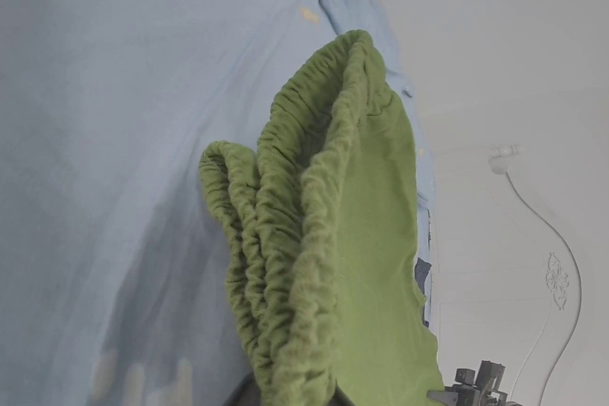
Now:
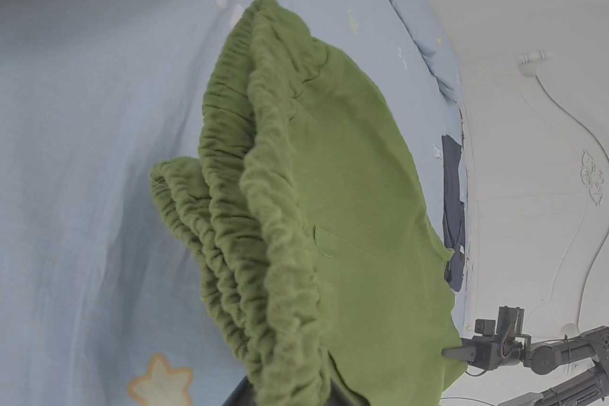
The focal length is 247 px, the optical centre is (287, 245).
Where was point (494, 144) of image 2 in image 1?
[460, 246]
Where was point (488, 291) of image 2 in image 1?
hidden
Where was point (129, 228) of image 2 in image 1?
moved
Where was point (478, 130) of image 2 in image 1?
[445, 229]
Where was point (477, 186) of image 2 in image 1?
[440, 289]
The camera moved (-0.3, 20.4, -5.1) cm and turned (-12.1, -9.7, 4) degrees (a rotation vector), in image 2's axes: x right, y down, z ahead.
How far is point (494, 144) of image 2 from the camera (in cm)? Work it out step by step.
In image 1: (460, 246)
Lens distortion: too large to triangulate
Estimated depth ~ 85.2 cm
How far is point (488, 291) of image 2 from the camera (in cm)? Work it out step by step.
In image 1: hidden, so can't triangulate
Estimated depth ~ 78.6 cm
